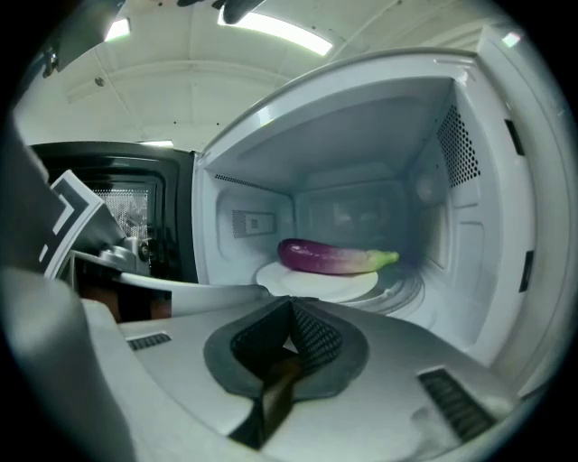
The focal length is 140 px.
[request] Is the eggplant small enough across to fit a 2 inches opening?
[reply] yes
[request] quick check: the eggplant or the white plate closer to cam?
[reply] the white plate
